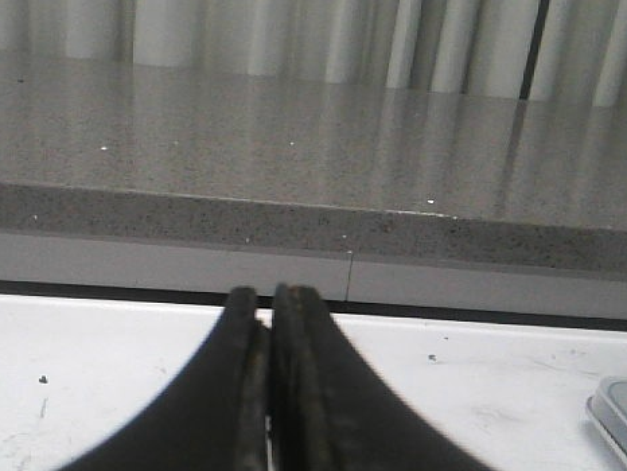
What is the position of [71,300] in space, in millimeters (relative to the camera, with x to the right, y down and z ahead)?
(-196, 53, 533)

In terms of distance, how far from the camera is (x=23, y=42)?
3.481 feet

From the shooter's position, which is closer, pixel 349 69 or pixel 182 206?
pixel 182 206

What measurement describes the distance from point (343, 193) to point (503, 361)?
7.19 inches

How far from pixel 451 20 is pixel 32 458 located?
0.97m

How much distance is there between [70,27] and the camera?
1.04m

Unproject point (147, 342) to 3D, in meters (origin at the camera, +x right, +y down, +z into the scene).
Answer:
(-0.123, 0.079, 0.492)

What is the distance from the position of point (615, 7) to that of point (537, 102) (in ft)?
0.67

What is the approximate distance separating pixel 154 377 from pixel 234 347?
375mm

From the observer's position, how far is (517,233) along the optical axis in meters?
0.55

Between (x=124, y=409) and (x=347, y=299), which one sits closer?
(x=124, y=409)

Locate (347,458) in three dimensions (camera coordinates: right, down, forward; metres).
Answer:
(0.003, 0.022, 0.069)

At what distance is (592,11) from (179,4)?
2.293 ft

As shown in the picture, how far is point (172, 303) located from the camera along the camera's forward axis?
54.9 cm

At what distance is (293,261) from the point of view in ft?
1.81

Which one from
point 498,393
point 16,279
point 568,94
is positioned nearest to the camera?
point 498,393

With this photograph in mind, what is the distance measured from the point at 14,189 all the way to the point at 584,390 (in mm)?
452

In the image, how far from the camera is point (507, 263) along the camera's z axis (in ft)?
1.85

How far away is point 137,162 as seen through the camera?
580 mm

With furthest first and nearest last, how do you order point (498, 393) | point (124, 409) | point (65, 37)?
1. point (65, 37)
2. point (498, 393)
3. point (124, 409)

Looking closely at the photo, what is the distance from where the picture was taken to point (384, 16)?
110.7 centimetres

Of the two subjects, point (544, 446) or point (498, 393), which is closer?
point (544, 446)

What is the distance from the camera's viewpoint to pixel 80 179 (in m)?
0.52
